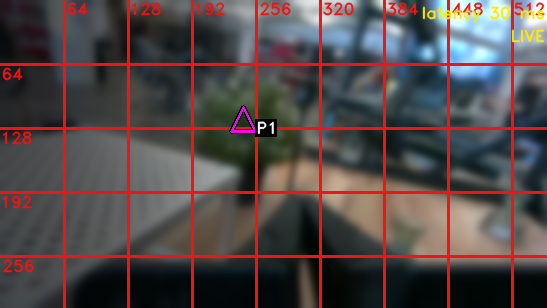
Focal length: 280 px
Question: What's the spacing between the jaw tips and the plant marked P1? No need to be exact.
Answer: Roughly 317 mm.

